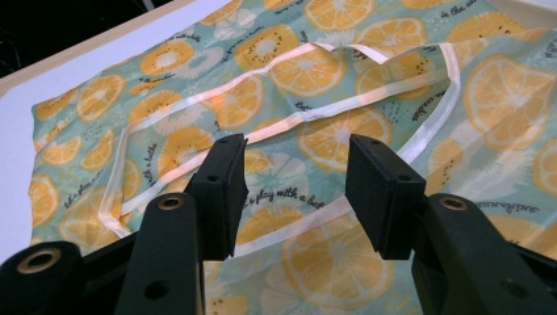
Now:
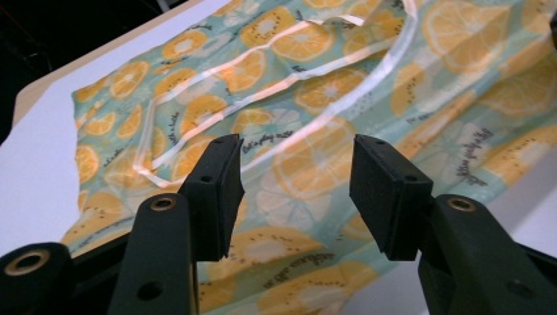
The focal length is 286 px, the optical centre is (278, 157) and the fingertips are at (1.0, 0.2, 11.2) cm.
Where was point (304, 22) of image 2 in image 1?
[309, 45]
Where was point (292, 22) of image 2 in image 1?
[295, 44]
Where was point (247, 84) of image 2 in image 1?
[240, 119]
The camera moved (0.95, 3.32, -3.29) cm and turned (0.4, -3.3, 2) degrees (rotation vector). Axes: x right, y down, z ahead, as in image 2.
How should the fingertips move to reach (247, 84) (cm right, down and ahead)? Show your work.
In image 1: (240, 119)
Lens distortion: small
With the camera's turn undone = (240, 119) rotated by (-0.4, 3.3, -2) degrees = (255, 122)
Shift in y = 122 - 84 = 38 px
Pixels from centre = 122 - 157 = -35 px
Depth = (focal length * move down - pixels from centre * move ahead) / shift = (286 * 3.32 - (-35) * (-3.29)) / 38 = (949.52 - 115.15) / 38 = 834.37 / 38 = 22.0 cm
Right of the camera = (x - centre x) * depth / focal length = (247 - 278) * 22.0 / 286 = -2.4 cm
Down from the camera = (y - centre y) * depth / focal length = (84 - 157) * 22.0 / 286 = -5.6 cm
Offset = (right, down, depth) - fingertips = (-2.4, -5.6, 22.0) - (1.0, 0.2, 11.2) = (-3.4, -5.8, 10.8) cm
If I closed now, would that point be between the fingertips? no
